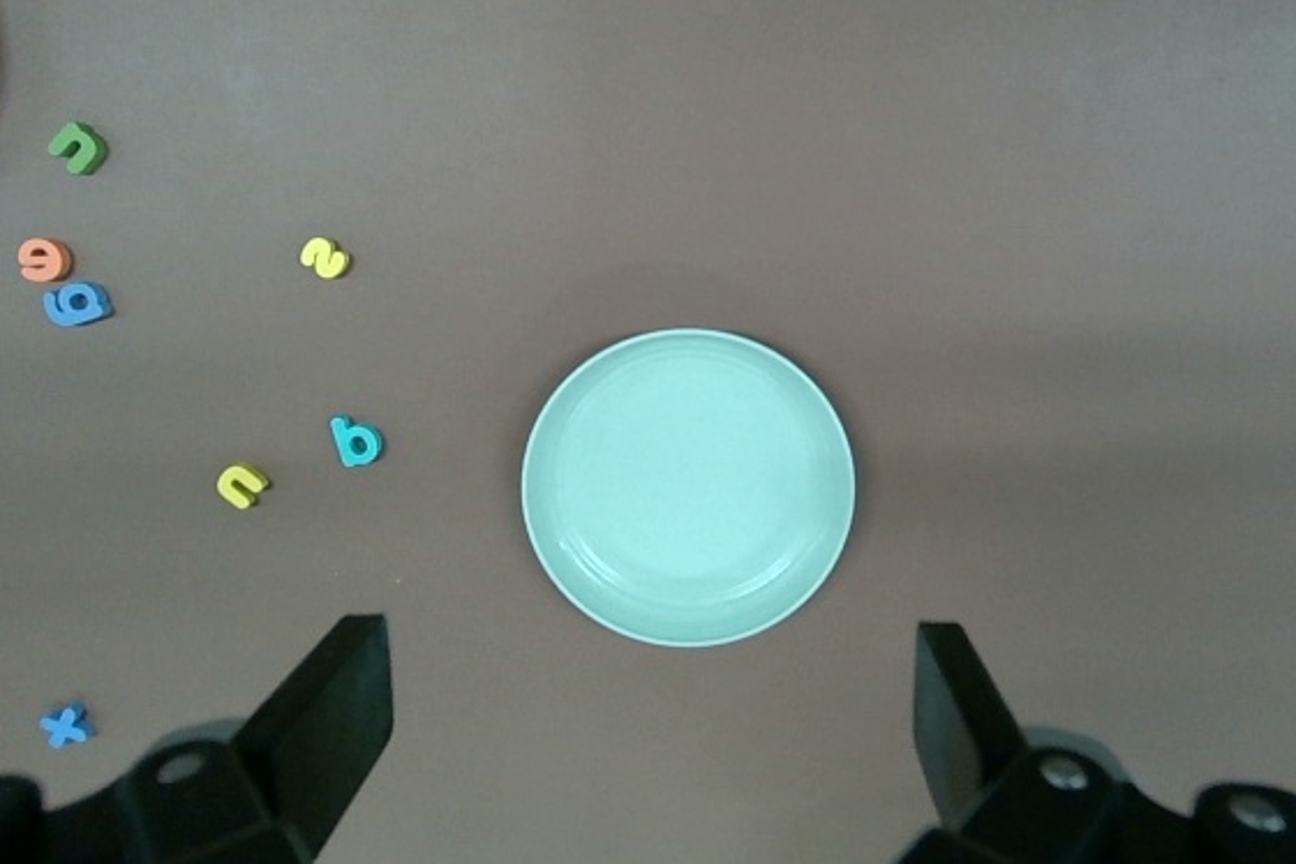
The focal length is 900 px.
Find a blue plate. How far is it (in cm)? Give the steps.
Location: (691, 483)
Opposite edges: (523, 487), (853, 487)
Size in pixels = 853 - 523 = 330 px
Physical size ≈ 19.8 cm
Distance from the camera = focal length × physical size / size in pixels = 900 × 19.8 / 330 = 54.0 cm
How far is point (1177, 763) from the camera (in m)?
0.58
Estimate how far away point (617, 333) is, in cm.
54.2
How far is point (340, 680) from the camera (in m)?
0.13
